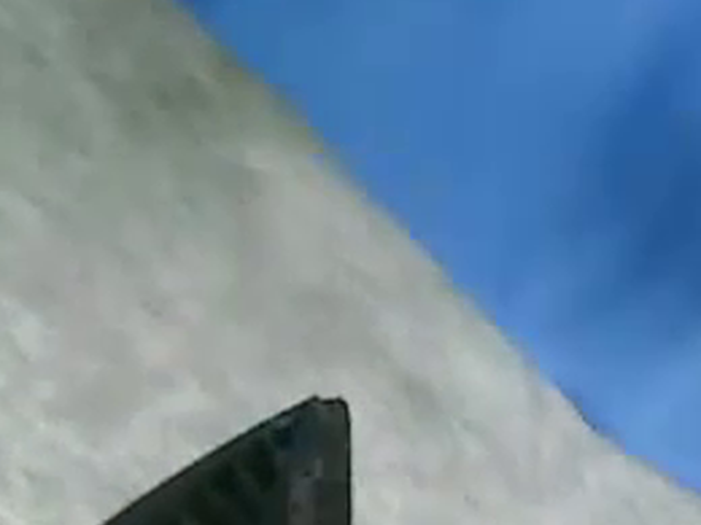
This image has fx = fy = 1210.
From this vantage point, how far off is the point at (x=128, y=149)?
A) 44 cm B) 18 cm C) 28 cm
B)
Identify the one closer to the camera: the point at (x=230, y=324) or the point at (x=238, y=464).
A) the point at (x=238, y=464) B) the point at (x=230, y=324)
A)
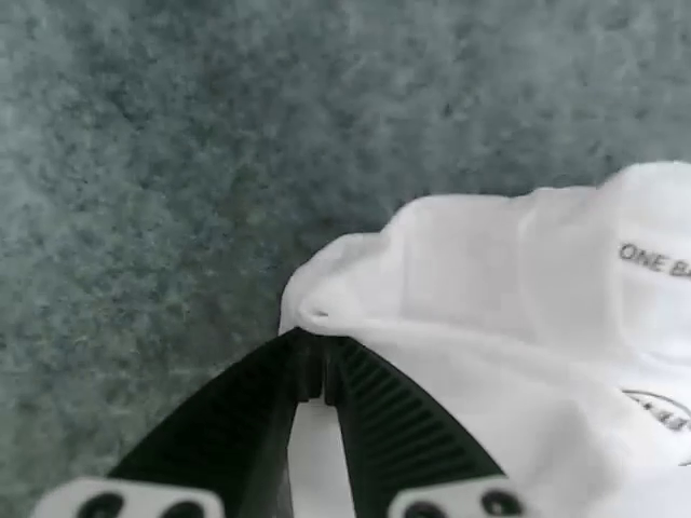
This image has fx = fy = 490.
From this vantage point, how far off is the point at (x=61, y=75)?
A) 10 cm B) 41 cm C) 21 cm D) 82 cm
A)
